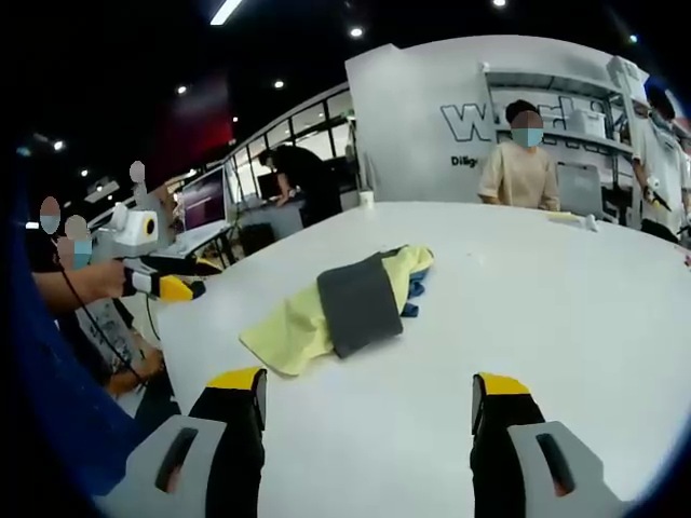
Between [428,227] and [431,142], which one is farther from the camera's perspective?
[431,142]

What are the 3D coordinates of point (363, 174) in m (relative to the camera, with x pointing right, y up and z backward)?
(0.059, 1.174, -2.611)

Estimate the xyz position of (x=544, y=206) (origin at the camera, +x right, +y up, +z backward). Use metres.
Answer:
(1.154, 0.398, -1.029)

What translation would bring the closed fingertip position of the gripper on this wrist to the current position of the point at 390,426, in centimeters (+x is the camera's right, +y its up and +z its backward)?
(2.1, -10.2, -6.3)

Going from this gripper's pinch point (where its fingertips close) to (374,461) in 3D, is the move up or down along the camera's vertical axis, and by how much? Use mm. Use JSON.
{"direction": "down", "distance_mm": 121}

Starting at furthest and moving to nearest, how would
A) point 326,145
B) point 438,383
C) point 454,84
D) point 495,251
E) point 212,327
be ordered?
point 326,145 → point 454,84 → point 495,251 → point 212,327 → point 438,383

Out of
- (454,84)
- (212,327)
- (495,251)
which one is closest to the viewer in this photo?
(212,327)

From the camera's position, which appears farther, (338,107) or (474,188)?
(338,107)

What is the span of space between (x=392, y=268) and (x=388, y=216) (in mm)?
601

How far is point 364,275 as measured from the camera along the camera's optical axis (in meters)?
0.385

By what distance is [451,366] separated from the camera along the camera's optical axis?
243 millimetres

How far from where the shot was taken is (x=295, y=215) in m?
2.437

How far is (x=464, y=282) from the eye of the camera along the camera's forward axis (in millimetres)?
399

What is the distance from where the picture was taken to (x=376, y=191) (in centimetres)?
282.7

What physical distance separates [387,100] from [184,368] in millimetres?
3072

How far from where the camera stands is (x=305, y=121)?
3667mm

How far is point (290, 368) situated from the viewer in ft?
0.888

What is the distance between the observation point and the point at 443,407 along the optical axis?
7.74 inches

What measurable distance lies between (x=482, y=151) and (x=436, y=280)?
2477 mm

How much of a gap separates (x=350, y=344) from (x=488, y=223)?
64.4 centimetres

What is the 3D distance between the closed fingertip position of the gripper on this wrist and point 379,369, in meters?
0.152

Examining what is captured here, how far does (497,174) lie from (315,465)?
54.70 inches

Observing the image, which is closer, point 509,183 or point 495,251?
point 495,251

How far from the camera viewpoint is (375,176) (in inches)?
108.43

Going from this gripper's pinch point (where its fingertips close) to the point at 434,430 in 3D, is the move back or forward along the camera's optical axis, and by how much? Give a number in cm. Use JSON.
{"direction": "forward", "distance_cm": 4.8}

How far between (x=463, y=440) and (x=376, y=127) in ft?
9.930

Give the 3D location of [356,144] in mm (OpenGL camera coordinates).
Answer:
(-20, 1557, -2504)
